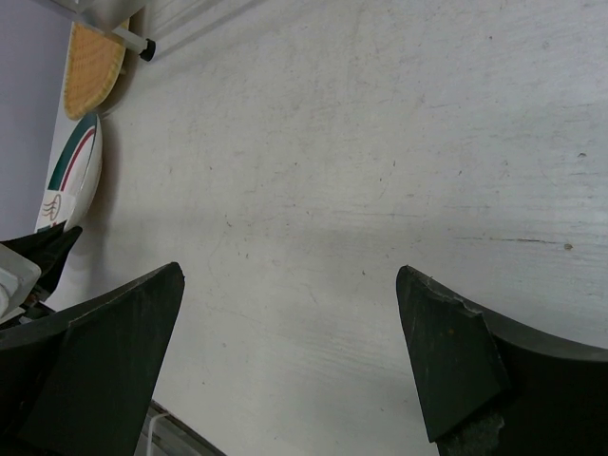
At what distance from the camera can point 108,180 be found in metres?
0.454

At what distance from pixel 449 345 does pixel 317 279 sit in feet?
0.401

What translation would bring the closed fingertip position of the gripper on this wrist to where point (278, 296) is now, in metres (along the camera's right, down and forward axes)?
(-0.010, 0.023, 0.086)

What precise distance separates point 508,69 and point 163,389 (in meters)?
0.327

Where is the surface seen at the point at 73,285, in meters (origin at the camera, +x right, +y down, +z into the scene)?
(-0.310, 0.070, 0.495)

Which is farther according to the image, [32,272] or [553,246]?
[32,272]

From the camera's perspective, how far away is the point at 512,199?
152mm

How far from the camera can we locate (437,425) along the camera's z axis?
0.106 m

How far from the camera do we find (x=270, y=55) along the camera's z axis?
10.71 inches

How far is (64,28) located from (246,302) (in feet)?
2.473

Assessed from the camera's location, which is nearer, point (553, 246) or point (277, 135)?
point (553, 246)

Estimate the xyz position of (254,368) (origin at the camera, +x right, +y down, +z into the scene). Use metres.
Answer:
(-0.033, 0.087, 0.242)

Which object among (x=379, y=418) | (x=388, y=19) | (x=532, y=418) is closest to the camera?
(x=532, y=418)

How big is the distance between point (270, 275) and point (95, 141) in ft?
1.048

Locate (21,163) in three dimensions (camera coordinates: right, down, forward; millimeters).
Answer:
(-511, -126, 664)

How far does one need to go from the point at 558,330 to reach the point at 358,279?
0.295 feet

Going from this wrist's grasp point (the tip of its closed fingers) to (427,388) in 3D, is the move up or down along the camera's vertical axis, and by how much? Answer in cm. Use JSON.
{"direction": "down", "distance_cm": 3.1}

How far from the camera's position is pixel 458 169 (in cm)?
16.9

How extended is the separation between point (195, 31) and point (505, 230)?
0.336 meters

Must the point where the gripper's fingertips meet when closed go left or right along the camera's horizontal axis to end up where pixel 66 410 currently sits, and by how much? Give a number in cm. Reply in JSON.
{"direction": "left", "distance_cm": 4.4}

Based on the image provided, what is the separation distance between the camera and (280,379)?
22.5 cm

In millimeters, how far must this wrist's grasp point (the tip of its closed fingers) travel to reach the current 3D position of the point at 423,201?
77

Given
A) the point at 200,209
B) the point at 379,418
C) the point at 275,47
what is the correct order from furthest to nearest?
the point at 200,209, the point at 275,47, the point at 379,418

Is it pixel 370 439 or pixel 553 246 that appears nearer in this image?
pixel 553 246

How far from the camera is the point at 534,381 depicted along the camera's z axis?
0.203 ft

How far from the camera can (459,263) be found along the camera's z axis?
16.4 centimetres

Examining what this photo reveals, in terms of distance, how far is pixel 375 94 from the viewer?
20.5cm
